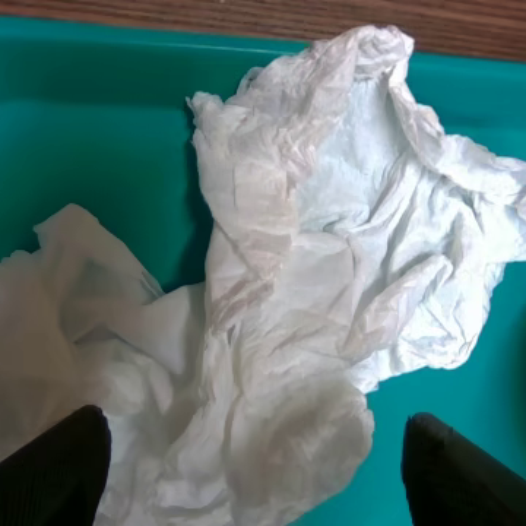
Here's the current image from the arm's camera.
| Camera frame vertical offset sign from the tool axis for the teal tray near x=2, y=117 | Up |
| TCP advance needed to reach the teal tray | 5 cm |
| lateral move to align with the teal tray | 6 cm to the left |
